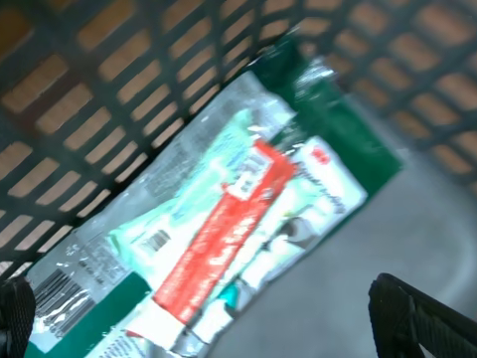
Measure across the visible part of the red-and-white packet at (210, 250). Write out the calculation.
Actual size ≈ 14.0 cm
Opposite edges: (149, 338), (278, 153)
Size in the image = √((278 − 149)² + (338 − 153)²) = 226 px
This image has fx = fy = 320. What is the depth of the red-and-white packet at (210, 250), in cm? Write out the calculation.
Depth = focal length × actual size ÷ size in the image = 320 × 14.0 ÷ 226 = 19.8 cm
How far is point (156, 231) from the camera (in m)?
0.20
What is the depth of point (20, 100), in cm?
12.1
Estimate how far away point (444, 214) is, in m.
0.23
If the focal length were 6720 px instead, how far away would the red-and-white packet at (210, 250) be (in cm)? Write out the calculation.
Depth = focal length × actual size ÷ size in the image = 6720 × 14.0 ÷ 226 = 416.3 cm
